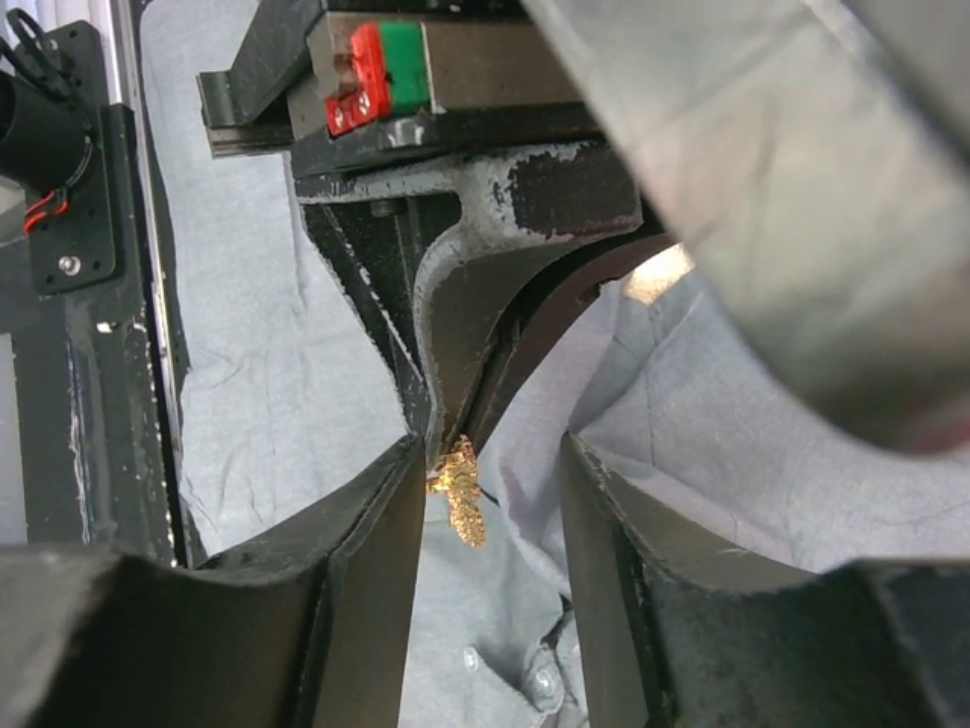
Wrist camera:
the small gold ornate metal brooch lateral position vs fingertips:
1 cm left.
